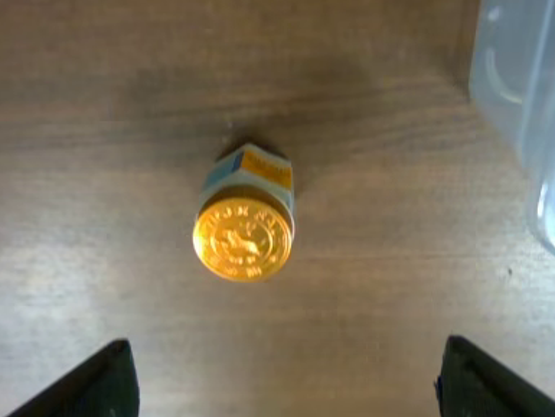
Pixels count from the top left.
Checking: how far is pixel (x=9, y=0) from my camera right now?
a: 32.8 cm
b: 19.9 cm
c: 54.1 cm
d: 89.3 cm

b: 19.9 cm

How far are pixel (x=358, y=18) and pixel (x=474, y=127) from each other?
a: 15.7 cm
b: 7.4 cm

b: 7.4 cm

Estimate depth: pixel (x=474, y=127).
a: 21.2 cm
b: 6.5 cm
c: 11.8 cm

a: 21.2 cm

Check: pixel (x=265, y=398) nearer than 50 cm to camera?
a: No
b: Yes

b: Yes

depth check: pixel (x=163, y=235) vs pixel (x=358, y=18), which is farther
a: pixel (x=358, y=18)
b: pixel (x=163, y=235)

b: pixel (x=163, y=235)

what depth is pixel (x=345, y=240) at
a: 24.6 cm
b: 45.4 cm

a: 24.6 cm

Depth to pixel (x=237, y=293), please.
a: 26.7 cm
b: 41.0 cm
c: 62.9 cm

a: 26.7 cm

